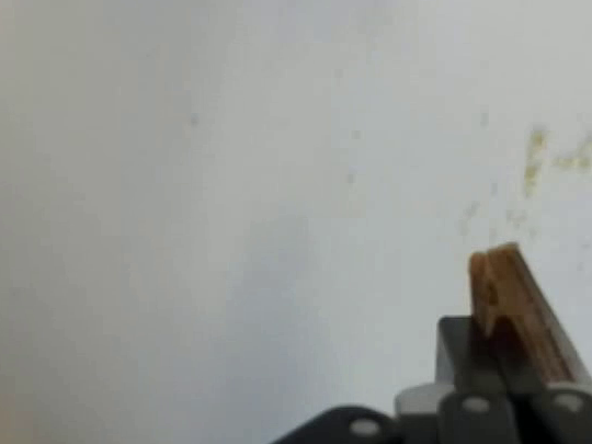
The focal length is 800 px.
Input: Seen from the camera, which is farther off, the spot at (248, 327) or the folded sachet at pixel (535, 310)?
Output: I think the spot at (248, 327).
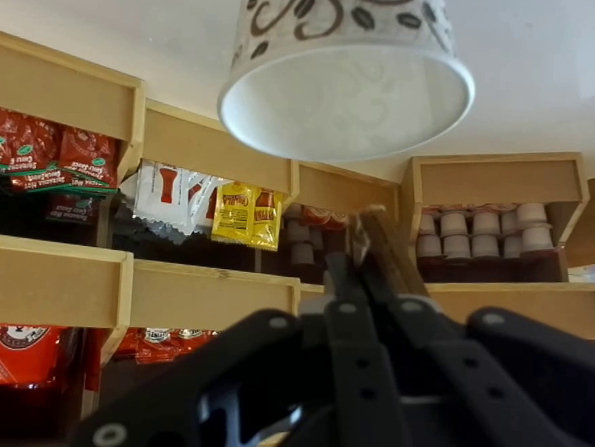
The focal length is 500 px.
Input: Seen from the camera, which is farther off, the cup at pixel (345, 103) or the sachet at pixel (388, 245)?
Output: I think the cup.
